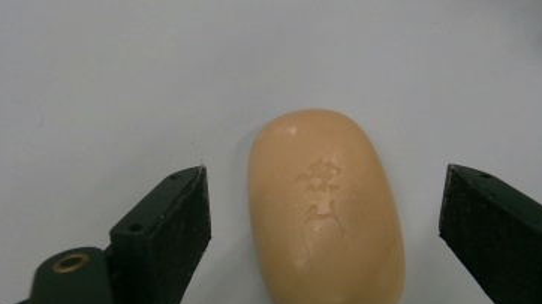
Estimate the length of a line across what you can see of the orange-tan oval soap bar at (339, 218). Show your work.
Real size ≈ 5.8 cm
Edge pixels: (254, 235), (396, 207)
Size in the image = √((396 − 254)² + (235 − 207)²) = 145 px
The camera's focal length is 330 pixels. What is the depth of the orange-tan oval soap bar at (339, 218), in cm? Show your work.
Depth = focal length × real size ÷ size in the image = 330 × 5.8 ÷ 145 = 13.2 cm
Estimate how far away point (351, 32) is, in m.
0.193
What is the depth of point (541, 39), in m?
0.190
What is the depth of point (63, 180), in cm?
15.5
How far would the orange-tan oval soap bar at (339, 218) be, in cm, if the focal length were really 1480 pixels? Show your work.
Depth = focal length × real size ÷ size in the image = 1480 × 5.8 ÷ 145 = 59.2 cm
